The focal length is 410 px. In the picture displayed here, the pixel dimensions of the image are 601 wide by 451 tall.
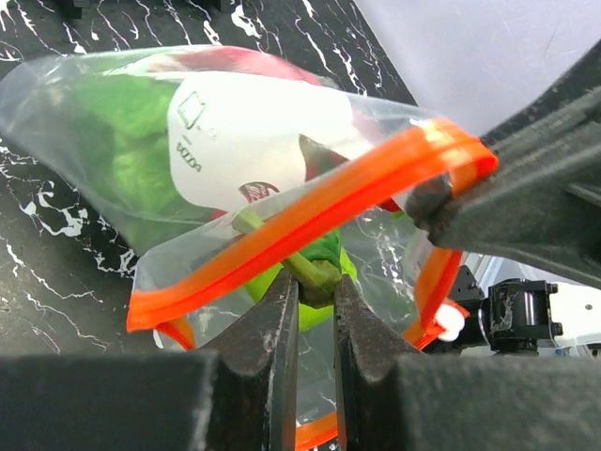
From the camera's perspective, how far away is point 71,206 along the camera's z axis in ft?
1.049

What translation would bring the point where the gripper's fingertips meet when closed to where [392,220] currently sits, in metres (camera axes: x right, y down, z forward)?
(0.118, -0.027, 0.395)

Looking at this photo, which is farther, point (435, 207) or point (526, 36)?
point (526, 36)

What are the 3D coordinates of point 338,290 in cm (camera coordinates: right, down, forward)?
(1.1, 1.9, 11.9)

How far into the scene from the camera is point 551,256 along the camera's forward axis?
0.113 meters

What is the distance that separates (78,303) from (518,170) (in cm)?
31.1

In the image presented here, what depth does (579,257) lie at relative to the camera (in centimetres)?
12.2

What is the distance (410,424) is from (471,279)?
0.631m

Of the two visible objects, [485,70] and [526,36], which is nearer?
[526,36]

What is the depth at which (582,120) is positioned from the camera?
9.8cm

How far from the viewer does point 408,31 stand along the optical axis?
642 mm

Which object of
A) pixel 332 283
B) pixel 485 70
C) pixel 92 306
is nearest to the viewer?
pixel 332 283

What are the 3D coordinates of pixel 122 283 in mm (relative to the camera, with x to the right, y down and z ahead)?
(-140, 46, 327)

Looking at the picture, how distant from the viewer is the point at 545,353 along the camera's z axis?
441 mm

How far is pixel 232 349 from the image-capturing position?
0.079m

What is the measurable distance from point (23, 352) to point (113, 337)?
56 mm

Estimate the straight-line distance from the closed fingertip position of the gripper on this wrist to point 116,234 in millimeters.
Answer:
240

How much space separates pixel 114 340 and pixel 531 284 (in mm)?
430

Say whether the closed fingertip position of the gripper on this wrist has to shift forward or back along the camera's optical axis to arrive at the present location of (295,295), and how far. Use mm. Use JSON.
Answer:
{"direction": "back", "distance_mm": 31}

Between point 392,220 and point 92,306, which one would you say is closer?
point 92,306

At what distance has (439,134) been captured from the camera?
0.078 metres

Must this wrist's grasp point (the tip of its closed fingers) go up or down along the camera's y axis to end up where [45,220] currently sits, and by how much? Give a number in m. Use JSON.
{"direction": "up", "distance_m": 0.024}

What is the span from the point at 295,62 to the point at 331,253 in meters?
0.423

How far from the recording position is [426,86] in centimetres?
66.7

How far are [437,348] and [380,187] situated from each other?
0.493m

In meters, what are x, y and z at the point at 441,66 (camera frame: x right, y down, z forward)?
(0.227, -0.255, 0.638)

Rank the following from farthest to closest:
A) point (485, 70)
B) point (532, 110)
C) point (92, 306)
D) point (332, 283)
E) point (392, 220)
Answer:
point (485, 70)
point (392, 220)
point (92, 306)
point (332, 283)
point (532, 110)
